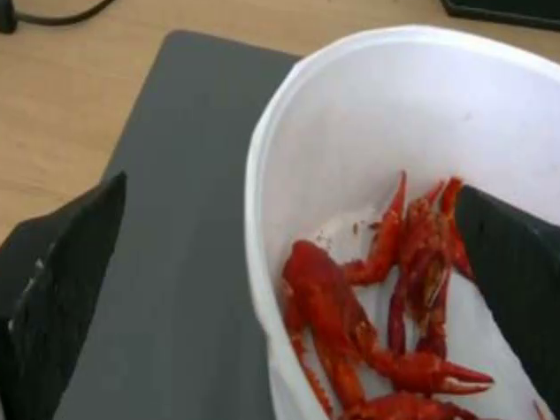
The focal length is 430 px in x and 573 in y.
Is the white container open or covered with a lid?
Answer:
The white container is open, with no lid on it.
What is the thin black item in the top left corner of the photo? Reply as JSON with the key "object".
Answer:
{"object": "cable"}
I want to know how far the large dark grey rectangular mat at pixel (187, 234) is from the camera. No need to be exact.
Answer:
That's 266 mm.
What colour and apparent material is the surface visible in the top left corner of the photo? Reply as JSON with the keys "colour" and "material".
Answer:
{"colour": "light brown", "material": "wood"}
